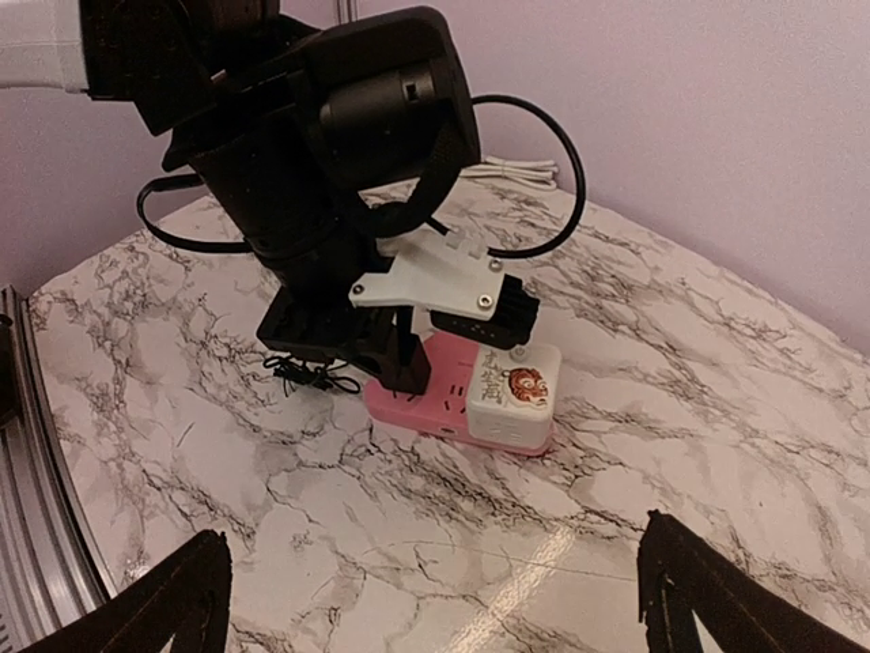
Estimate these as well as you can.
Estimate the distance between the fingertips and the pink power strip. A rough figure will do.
around 256 mm
